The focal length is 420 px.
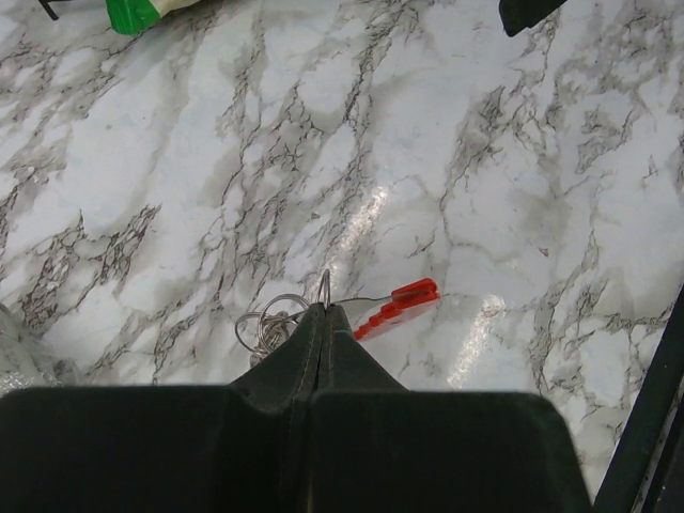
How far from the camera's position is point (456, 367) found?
30.2 centimetres

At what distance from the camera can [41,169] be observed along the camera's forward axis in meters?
0.317

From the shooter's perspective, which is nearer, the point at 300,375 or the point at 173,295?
the point at 300,375

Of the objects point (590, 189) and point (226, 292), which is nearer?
point (226, 292)

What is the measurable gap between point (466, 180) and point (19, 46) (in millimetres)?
386

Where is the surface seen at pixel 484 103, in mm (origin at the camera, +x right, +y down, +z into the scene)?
(122, -139, 364)

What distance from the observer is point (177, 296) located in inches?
11.80

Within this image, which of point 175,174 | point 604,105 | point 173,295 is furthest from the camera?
point 604,105

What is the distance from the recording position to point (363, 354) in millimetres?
97

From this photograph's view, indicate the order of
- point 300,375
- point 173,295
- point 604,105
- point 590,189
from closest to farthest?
point 300,375 → point 173,295 → point 590,189 → point 604,105

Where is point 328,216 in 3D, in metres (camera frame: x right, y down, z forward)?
(-0.013, -0.035, 0.325)

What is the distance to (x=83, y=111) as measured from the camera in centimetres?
33.3

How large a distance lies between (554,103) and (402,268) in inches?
8.31

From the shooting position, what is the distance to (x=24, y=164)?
0.318 metres

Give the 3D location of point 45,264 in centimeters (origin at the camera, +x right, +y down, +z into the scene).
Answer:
(-21.6, 0.2, 29.9)

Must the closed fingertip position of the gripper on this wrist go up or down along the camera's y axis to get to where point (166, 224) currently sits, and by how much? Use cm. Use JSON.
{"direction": "up", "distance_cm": 4.6}

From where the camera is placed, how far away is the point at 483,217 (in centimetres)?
33.5

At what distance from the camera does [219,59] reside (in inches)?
13.99

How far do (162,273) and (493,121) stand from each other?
0.972ft

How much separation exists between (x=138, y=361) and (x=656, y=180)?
43.9cm

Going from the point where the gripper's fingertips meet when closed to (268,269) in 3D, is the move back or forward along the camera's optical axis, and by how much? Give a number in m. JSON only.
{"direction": "forward", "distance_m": 0.161}

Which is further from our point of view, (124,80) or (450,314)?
(124,80)

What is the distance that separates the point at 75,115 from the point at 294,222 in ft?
0.649

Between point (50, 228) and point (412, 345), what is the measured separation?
279mm

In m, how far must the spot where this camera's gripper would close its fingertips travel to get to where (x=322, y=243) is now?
0.173

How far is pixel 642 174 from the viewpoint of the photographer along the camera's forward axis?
35.7cm

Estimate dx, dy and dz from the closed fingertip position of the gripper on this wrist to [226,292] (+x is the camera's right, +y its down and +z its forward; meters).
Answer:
(-0.080, 0.003, 0.154)
